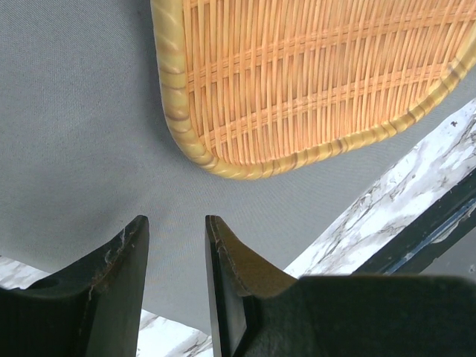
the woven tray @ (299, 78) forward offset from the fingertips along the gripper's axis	0.07 meters
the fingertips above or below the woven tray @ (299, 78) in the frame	below
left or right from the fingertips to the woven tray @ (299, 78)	right
